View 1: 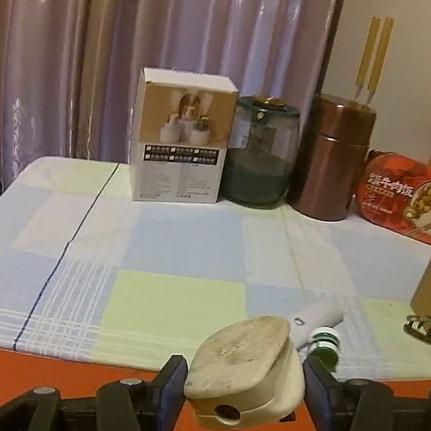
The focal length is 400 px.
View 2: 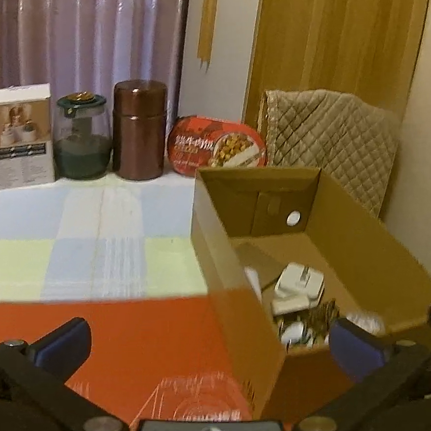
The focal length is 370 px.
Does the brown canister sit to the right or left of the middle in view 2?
Left
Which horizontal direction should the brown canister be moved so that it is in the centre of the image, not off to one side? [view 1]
Left
